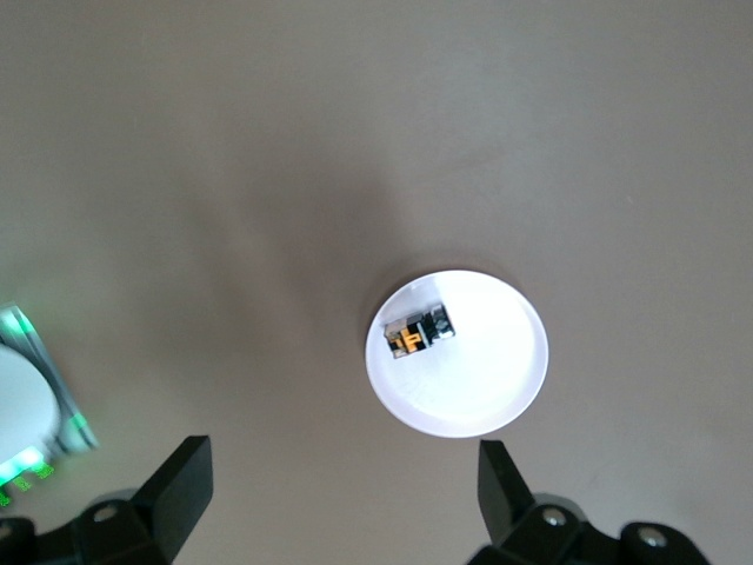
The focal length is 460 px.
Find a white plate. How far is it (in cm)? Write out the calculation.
Position in the image: (464, 387)
Edge pixels: (366, 354), (547, 354)
Apparent span = 547 - 366 = 181 px
Physical span ≈ 18.7 cm
Depth = focal length * physical span / apparent span = 460 * 18.7 / 181 = 47.5 cm
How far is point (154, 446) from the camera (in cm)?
56.1
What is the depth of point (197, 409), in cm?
54.0
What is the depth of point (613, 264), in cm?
44.7
